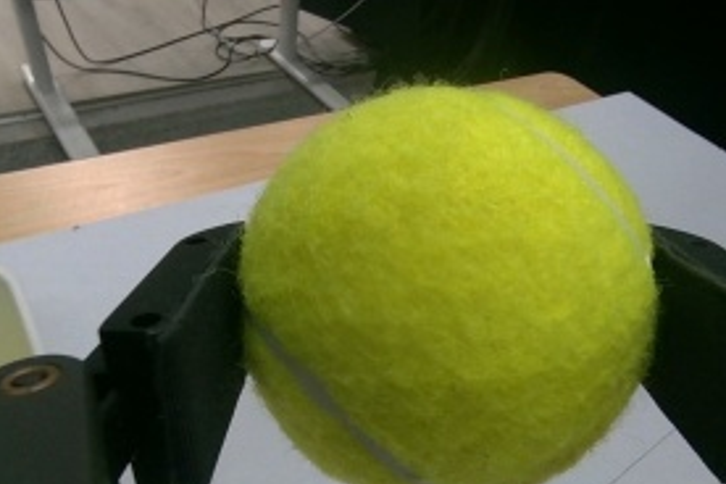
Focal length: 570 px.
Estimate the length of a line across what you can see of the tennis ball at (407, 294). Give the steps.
Real size ≈ 6.7 cm
Opposite edges: (243, 294), (656, 294)
Apparent size = 656 - 243 = 413 px
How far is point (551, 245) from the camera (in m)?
0.079
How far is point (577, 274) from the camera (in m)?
0.080
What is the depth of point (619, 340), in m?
0.084
